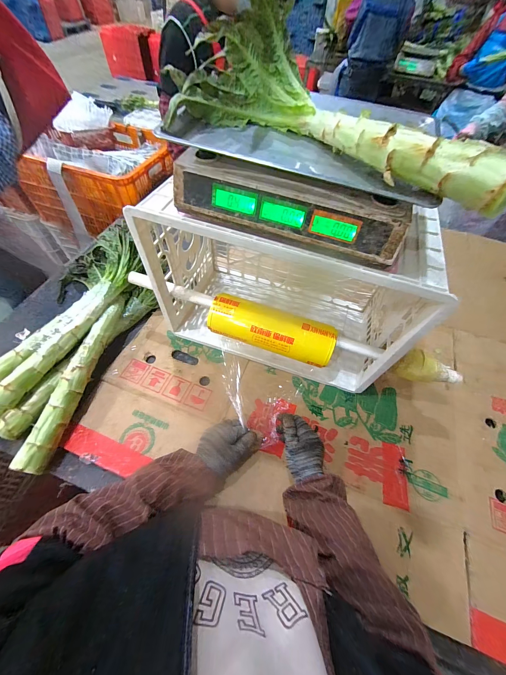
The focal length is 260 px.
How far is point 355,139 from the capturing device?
30.0 centimetres

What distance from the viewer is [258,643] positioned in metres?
0.179

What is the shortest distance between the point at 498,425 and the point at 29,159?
5.217ft

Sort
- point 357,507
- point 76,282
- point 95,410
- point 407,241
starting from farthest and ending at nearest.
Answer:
point 76,282
point 95,410
point 357,507
point 407,241

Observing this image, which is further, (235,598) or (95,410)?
(95,410)

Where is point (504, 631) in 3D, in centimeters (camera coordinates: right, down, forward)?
(38.3, 44.7, 39.3)

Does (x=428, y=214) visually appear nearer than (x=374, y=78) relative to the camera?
Yes

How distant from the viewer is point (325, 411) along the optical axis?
0.591 meters

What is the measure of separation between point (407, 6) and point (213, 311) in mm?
2342

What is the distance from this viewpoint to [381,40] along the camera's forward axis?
1632 millimetres

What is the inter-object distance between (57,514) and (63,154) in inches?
46.57

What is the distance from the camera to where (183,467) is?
0.441 metres

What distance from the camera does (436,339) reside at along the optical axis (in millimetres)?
717

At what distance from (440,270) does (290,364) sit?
35.6cm

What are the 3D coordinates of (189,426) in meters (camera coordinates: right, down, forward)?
(-0.134, 0.188, 0.547)

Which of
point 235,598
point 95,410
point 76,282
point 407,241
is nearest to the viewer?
point 235,598

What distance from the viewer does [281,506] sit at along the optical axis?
0.481 m

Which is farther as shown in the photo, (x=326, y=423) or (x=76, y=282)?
(x=76, y=282)

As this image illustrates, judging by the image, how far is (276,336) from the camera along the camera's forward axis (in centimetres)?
53.2

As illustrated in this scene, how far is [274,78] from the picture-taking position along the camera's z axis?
1.125 ft

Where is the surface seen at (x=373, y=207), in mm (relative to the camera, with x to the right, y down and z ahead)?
(145, -157, 312)

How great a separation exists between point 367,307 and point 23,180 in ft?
4.177

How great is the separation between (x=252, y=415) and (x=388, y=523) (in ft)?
1.033
